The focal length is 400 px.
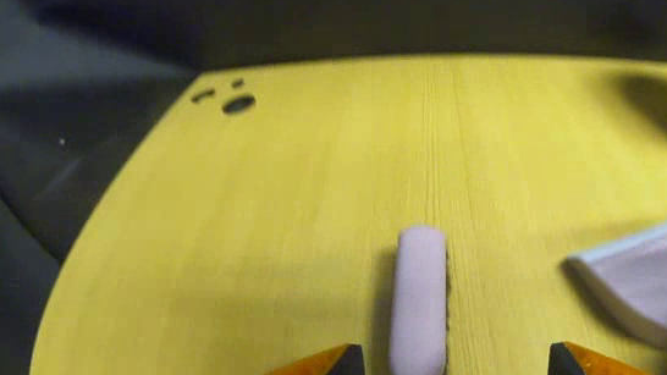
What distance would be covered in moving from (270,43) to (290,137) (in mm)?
221

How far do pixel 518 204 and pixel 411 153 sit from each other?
0.130 m

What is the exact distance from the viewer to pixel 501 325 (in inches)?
9.63

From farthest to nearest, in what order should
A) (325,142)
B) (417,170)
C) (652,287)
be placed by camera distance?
(325,142), (417,170), (652,287)

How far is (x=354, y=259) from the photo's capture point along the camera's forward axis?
0.316 m

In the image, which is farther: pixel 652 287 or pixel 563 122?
pixel 563 122

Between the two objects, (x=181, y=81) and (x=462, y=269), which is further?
(x=181, y=81)

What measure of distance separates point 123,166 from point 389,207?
1.235 feet

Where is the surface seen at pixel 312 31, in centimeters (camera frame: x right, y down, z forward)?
(-4.4, -26.0, 54.3)

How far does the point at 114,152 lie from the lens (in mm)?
618

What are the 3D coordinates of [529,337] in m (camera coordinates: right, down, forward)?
(0.130, 0.123, 0.231)

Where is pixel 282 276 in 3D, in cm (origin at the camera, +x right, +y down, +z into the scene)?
(-4.5, 8.2, 31.7)

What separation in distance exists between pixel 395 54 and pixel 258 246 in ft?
1.285

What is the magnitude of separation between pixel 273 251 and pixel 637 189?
356mm

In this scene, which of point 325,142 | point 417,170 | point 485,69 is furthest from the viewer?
point 485,69

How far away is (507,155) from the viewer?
0.371m

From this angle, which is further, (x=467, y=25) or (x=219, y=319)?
(x=467, y=25)

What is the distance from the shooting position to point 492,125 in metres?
0.414

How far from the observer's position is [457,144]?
39.8 centimetres

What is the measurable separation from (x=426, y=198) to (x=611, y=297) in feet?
0.621

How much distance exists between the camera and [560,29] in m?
0.463

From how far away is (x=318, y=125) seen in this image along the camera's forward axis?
1.544 ft

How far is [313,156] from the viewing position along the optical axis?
42.5 cm
